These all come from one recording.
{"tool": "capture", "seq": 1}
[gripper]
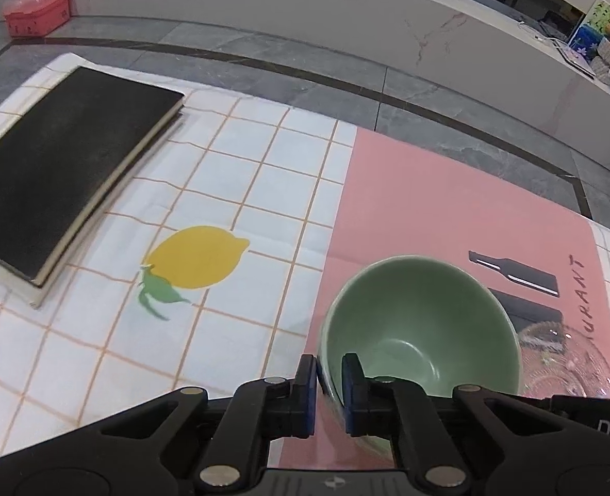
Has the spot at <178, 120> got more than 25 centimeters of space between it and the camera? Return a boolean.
True
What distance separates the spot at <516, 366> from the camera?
15 centimeters.
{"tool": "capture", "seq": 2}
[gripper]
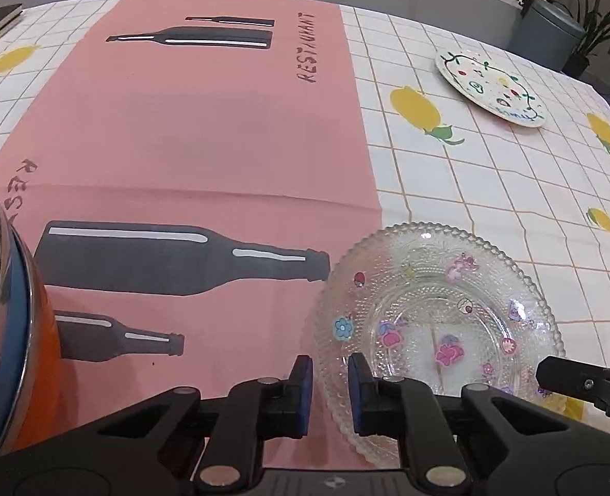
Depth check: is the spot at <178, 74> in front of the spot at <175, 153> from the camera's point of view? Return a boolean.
False
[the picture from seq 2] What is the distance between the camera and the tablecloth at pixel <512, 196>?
28 centimeters.
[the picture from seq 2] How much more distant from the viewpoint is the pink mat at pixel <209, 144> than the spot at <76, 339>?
9 centimeters.
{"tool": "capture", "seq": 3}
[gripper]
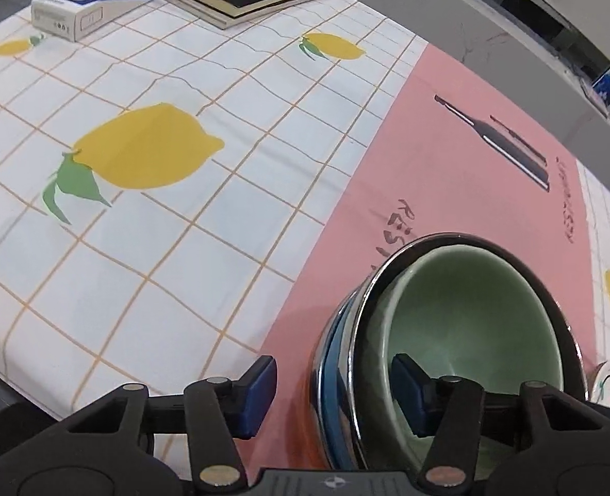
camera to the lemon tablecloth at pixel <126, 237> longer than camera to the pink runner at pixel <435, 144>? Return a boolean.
False
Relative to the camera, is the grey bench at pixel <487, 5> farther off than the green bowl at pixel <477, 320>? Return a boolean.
True
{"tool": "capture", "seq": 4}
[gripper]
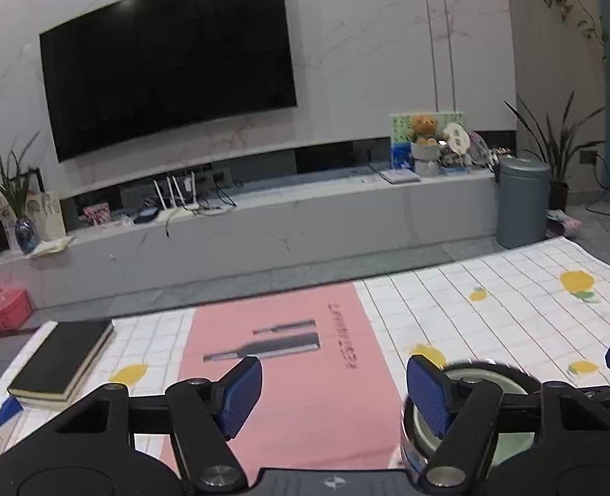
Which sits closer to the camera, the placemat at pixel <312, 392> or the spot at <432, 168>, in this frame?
The placemat at pixel <312, 392>.
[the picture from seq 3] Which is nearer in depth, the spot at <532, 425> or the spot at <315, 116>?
The spot at <532, 425>.
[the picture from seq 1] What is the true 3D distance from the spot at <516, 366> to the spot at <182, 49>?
129 centimeters.
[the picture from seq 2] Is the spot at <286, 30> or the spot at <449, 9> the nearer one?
The spot at <286, 30>.
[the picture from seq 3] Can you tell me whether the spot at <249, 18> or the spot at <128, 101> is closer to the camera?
The spot at <128, 101>.
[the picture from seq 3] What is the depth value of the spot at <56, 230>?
19 centimeters.
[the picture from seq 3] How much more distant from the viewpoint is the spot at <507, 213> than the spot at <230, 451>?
26 centimeters.
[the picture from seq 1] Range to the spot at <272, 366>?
22 centimeters.
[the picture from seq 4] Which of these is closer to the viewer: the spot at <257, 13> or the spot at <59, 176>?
The spot at <257, 13>.
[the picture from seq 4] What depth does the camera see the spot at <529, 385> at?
25 centimeters.
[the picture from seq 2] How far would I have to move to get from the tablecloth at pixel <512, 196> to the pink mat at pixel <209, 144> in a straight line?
24 centimeters.
